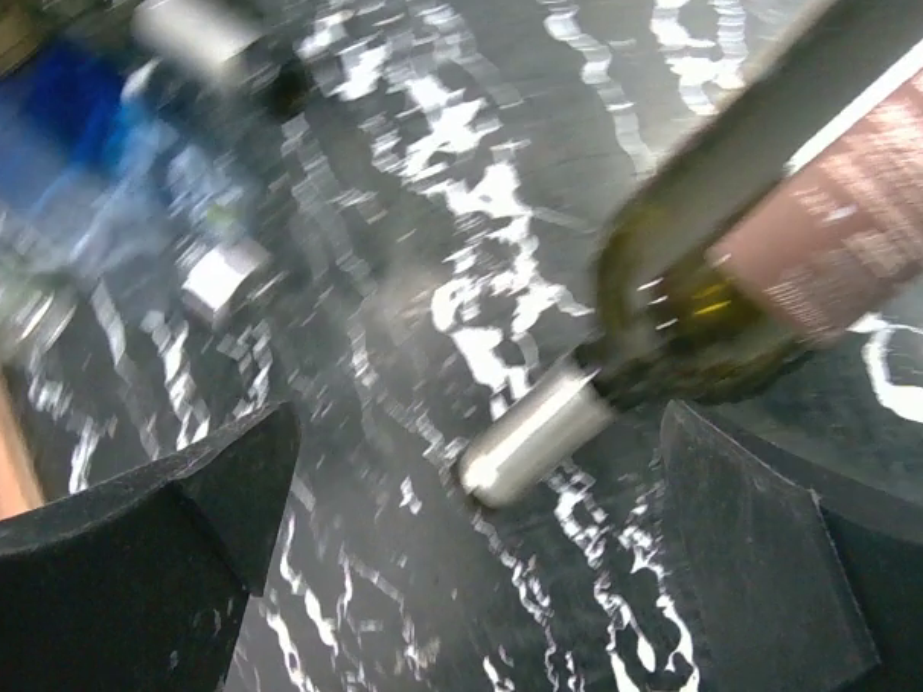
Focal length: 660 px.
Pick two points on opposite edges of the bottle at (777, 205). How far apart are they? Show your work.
Actual span ~ 6.5 cm
Edge pixels: (714, 119), (858, 316)
Span in the image = sqrt((858 - 714)**2 + (316 - 119)**2) = 244 px
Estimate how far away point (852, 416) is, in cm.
23.2
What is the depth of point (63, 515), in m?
0.085
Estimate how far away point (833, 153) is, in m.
0.155
